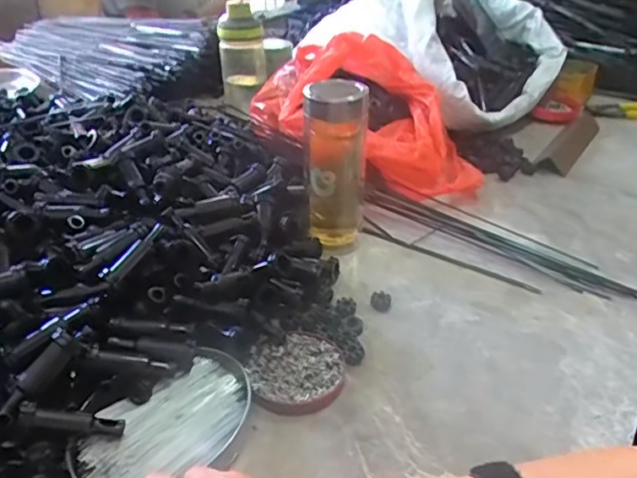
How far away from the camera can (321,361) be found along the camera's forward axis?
0.47m

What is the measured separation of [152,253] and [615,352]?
405mm

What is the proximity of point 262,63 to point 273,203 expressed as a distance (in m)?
0.41

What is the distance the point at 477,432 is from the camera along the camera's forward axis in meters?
0.42

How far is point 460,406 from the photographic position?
44.5 cm

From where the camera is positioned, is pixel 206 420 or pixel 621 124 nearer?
pixel 206 420

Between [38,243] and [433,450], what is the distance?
0.36m

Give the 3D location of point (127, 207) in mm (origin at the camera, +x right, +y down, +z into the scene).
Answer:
(-178, -30, 531)

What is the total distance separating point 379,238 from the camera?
2.113 ft

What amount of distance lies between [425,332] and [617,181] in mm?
428

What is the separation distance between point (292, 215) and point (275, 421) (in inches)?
10.27

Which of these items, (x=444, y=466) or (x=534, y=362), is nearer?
(x=444, y=466)

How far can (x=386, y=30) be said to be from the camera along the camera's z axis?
0.91 meters

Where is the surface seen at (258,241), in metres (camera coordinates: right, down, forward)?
(-0.059, 0.003, 0.557)

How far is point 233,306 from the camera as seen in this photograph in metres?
0.47

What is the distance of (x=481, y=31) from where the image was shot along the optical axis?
3.249 ft

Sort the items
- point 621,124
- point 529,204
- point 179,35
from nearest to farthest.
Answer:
1. point 529,204
2. point 621,124
3. point 179,35

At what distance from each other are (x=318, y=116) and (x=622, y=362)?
0.34 metres

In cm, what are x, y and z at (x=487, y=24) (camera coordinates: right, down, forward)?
(29.8, -38.1, 100.5)

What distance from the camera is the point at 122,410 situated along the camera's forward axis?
0.42 metres

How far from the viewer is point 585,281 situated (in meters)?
0.57

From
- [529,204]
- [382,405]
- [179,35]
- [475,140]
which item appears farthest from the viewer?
[179,35]

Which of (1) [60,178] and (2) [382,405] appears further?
(1) [60,178]
